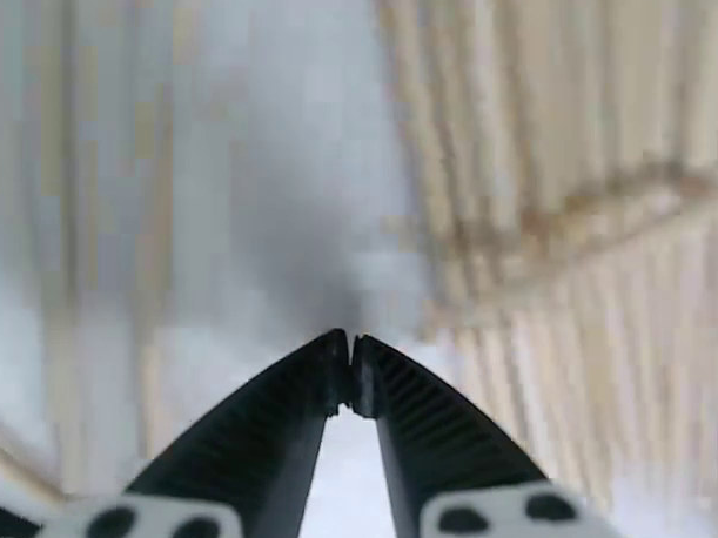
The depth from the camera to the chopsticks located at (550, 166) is 122 millimetres.
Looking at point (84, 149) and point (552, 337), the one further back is point (552, 337).
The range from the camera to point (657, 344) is 141 millimetres.
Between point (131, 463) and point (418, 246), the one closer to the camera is point (418, 246).
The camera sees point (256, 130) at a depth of 119 millimetres.
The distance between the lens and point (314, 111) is 117 millimetres.
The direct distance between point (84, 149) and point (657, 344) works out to 151 millimetres.
